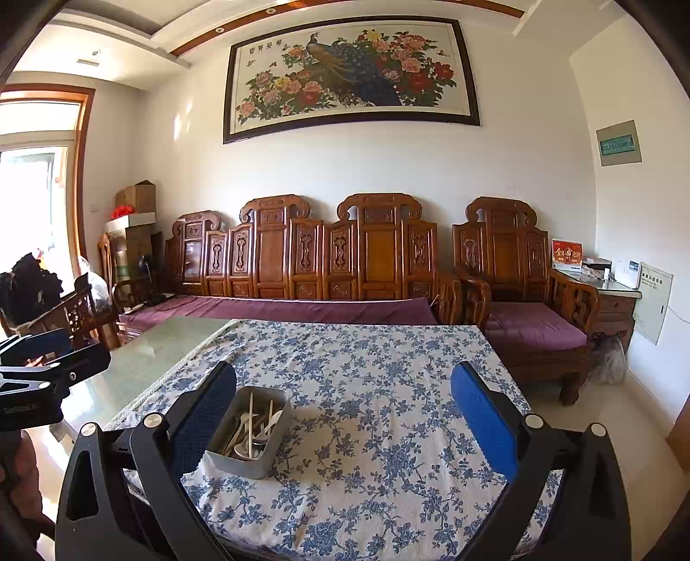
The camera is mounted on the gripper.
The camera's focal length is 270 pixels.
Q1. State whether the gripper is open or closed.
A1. The gripper is open.

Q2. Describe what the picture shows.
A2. A gripper reaches over a table with a blue-and-white floral cloth and a grey container of utensils, in a room with carved wooden seating and a large peacock picture on the wall.

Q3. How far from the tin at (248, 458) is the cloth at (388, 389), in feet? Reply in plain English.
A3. Straight line: 1.2 feet.

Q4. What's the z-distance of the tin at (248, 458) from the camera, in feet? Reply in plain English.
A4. The tin at (248, 458) sits about 1.2 feet away.

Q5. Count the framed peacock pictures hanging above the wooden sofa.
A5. There is one framed peacock picture above the sofa.

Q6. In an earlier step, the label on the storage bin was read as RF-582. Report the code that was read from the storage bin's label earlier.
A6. The code on the storage bin's label was RF-582.

